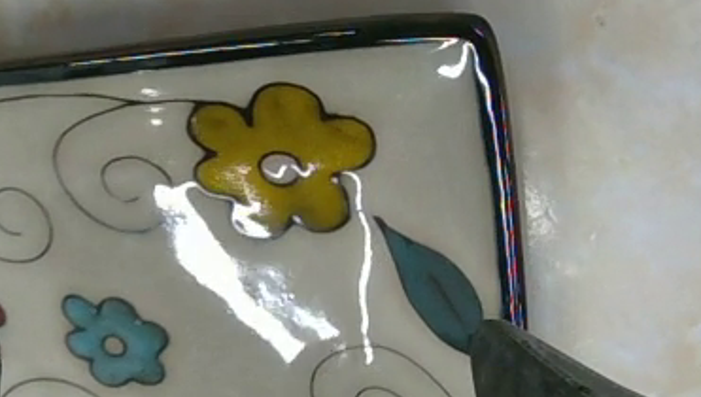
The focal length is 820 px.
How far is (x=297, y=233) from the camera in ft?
0.719

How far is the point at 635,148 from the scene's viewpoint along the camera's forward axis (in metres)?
0.206

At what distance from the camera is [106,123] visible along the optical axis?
0.207 metres

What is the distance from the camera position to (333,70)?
190 mm

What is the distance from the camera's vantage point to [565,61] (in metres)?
0.200

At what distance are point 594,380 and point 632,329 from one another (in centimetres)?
12.1

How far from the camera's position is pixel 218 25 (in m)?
0.210

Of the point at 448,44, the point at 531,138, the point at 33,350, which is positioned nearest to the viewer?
the point at 448,44

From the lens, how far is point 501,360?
134 mm

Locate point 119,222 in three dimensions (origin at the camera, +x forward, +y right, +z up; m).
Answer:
(0.226, -0.066, -0.007)

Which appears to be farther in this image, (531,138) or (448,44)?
(531,138)

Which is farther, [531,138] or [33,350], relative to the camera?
[33,350]

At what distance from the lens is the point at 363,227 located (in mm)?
214

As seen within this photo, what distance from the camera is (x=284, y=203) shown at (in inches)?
8.44

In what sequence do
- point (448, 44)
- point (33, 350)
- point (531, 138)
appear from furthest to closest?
point (33, 350)
point (531, 138)
point (448, 44)

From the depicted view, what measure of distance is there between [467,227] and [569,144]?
1.29 inches

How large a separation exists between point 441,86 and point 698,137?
6.4cm

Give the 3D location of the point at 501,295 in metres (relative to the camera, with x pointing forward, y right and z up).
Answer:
(0.208, 0.037, -0.024)

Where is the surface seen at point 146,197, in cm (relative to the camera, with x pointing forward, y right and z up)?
(22.0, -5.6, 0.0)

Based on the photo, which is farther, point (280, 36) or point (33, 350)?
point (33, 350)

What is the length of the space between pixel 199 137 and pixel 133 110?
18 mm

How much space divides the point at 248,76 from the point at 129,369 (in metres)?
0.113

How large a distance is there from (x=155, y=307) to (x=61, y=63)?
7.9cm
